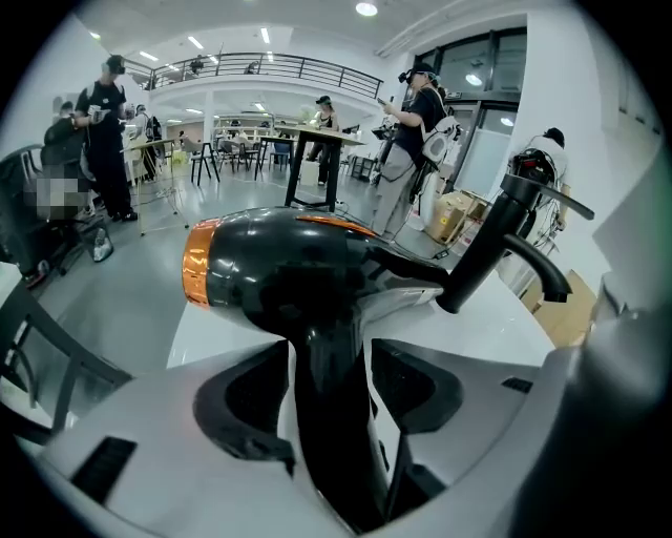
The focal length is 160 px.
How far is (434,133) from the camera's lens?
0.741 metres

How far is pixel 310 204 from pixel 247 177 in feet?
5.821

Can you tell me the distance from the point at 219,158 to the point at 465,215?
17.819ft

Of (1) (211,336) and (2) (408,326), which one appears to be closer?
(1) (211,336)

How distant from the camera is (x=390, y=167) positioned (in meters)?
1.002

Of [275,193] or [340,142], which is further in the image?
[275,193]

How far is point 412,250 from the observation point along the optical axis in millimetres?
1443

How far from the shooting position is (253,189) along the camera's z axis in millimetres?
1896

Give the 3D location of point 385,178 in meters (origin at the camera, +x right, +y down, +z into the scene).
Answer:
(0.400, -0.647, 1.063)

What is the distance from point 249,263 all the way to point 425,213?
1.336 meters

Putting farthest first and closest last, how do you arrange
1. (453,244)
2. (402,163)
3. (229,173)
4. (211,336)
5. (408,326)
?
1. (229,173)
2. (453,244)
3. (402,163)
4. (408,326)
5. (211,336)

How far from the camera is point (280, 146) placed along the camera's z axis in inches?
121.24

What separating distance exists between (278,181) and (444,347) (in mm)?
2921

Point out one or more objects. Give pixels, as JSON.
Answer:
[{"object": "railed balcony", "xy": [263, 68]}, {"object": "high table", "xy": [315, 147]}, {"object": "hair dryer", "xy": [284, 268]}]

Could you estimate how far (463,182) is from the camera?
88.60 inches

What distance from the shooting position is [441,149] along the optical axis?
30.30 inches

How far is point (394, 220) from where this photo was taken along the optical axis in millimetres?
1287

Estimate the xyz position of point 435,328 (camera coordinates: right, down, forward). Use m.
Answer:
(0.118, 0.073, 0.155)
